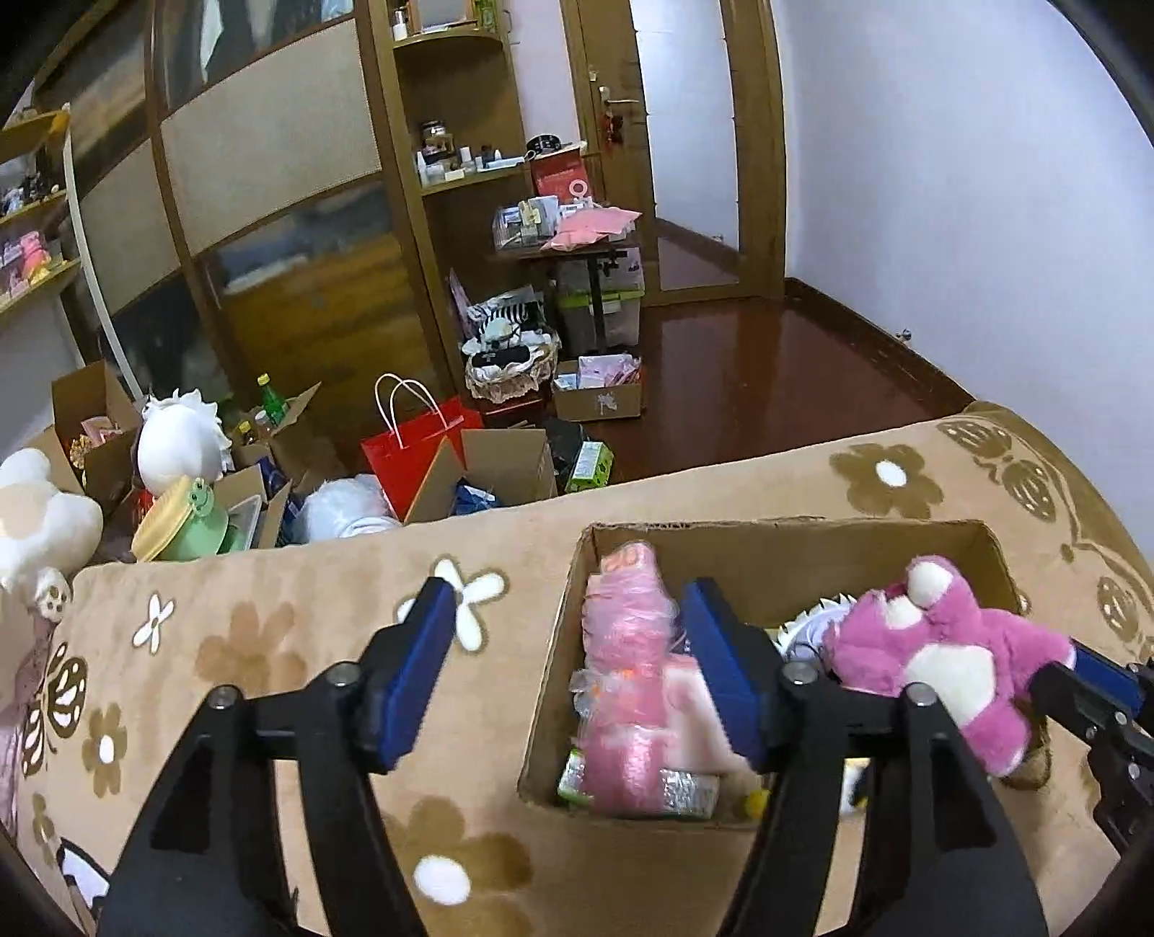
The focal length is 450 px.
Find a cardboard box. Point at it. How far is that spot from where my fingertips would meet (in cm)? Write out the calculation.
Where the fingertips would meet: at (570, 587), depth ~ 13.1 cm
Cardboard box: at (511, 463), depth ~ 80.3 cm
Ahead = object depth - fingertip depth = 80.3 - 13.1 = 67.2 cm
Right of the fingertips ~ -10.9 cm
Down from the fingertips ~ -4.9 cm
Distance = sqrt(ahead**2 + right**2 + down**2) = sqrt(67.2**2 + (-10.9)**2 + (-4.9)**2) = 68.3 cm
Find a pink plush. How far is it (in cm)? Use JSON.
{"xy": [923, 629], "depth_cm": 12.5}
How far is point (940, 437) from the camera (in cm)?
36.7
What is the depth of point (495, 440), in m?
0.799
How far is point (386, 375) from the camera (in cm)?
124.8
